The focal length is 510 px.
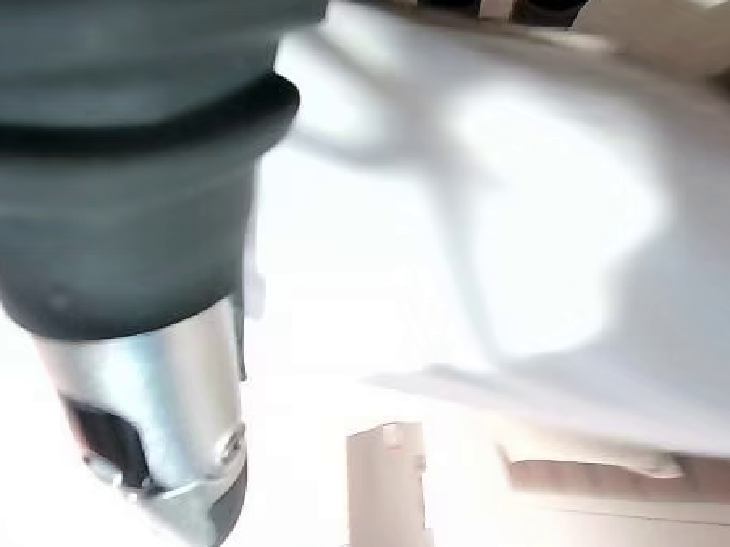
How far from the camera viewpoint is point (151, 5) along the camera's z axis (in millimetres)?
109

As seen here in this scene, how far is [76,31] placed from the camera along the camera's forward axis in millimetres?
107

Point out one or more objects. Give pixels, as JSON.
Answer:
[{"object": "cloth", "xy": [556, 236]}]

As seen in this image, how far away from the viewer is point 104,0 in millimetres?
105

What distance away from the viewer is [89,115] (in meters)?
0.122

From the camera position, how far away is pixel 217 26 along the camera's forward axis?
0.397 feet
